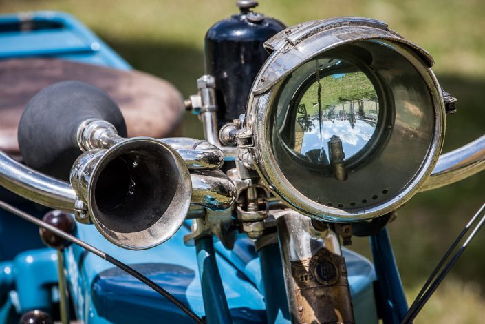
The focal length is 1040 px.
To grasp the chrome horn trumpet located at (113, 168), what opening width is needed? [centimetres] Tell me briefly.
To fit around the chrome horn trumpet located at (113, 168), the fingers should spread 9.2 centimetres.
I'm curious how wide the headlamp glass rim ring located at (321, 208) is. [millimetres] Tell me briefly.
In reality, the headlamp glass rim ring located at (321, 208) is 154 millimetres wide.
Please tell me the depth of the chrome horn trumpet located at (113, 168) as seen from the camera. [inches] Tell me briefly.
The chrome horn trumpet located at (113, 168) lies at roughly 34.8 inches from the camera.
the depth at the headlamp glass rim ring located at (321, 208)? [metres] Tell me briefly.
From the lens, the headlamp glass rim ring located at (321, 208) is about 0.844 metres away.
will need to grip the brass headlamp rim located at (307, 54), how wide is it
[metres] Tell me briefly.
The true width of the brass headlamp rim located at (307, 54) is 0.161 metres.
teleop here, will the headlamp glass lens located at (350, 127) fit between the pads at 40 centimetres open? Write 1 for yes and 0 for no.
1
